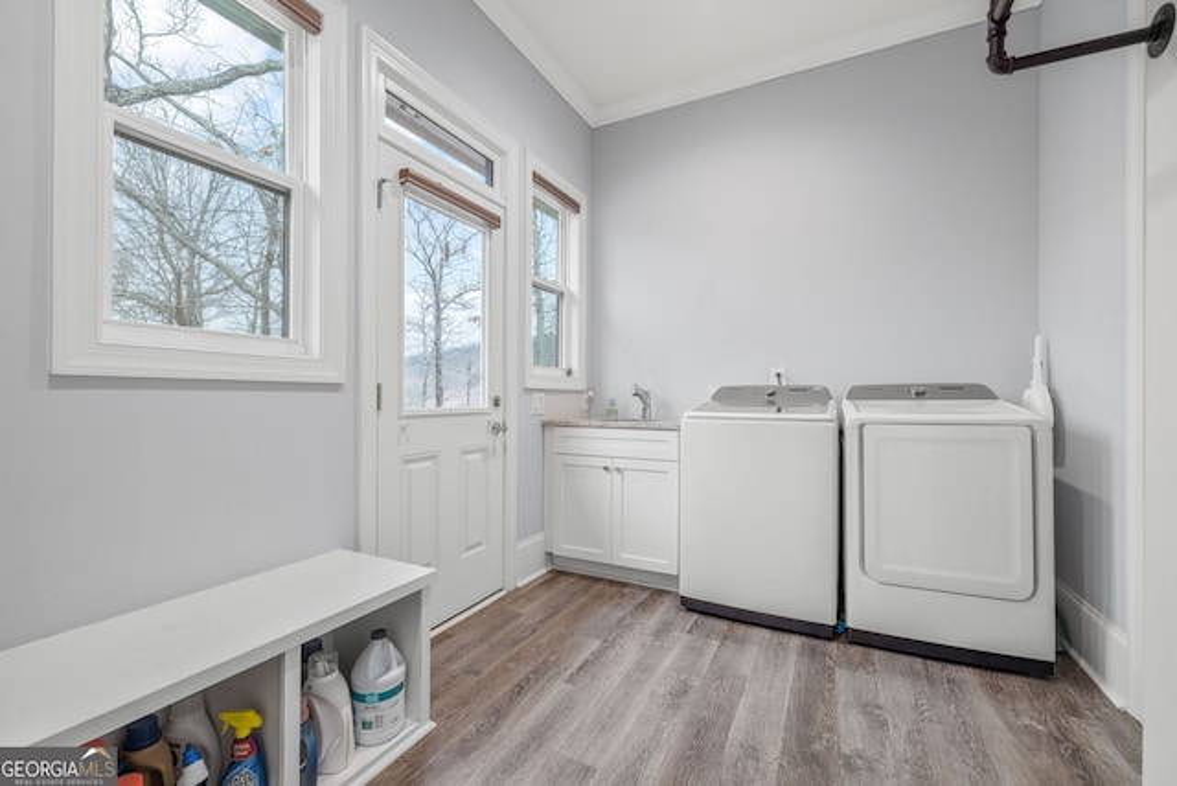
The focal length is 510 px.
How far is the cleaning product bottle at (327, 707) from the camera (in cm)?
129.0
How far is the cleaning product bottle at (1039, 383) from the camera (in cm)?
214.8
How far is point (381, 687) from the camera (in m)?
1.39
